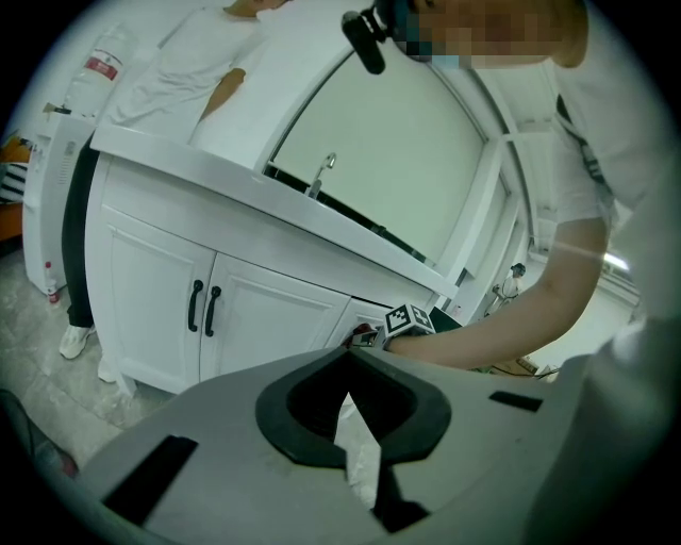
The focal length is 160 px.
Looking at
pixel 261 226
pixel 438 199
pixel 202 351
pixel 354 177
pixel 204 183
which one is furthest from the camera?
pixel 438 199

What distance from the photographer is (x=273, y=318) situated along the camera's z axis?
12.39 inches

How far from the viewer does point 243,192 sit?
7.48 inches

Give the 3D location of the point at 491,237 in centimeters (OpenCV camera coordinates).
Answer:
(202.1, -43.8, 171.7)

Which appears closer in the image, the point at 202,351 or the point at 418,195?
the point at 202,351

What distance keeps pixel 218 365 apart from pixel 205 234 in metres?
0.315

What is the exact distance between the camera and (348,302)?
0.369m

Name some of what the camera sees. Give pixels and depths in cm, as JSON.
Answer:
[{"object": "faucet", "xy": [316, 186], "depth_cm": 54.7}]

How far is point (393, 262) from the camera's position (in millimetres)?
327

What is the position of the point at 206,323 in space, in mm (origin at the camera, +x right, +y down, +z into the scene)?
(-255, 100, 240)

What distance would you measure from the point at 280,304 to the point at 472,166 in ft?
6.580

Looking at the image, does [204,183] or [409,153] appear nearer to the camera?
[204,183]

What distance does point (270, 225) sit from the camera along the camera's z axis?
0.251 metres

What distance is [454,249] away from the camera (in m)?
1.308

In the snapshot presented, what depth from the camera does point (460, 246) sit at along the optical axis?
1.274 m

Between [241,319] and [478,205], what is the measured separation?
6.133 ft

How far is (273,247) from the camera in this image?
0.266m

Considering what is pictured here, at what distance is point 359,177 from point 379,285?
0.771m
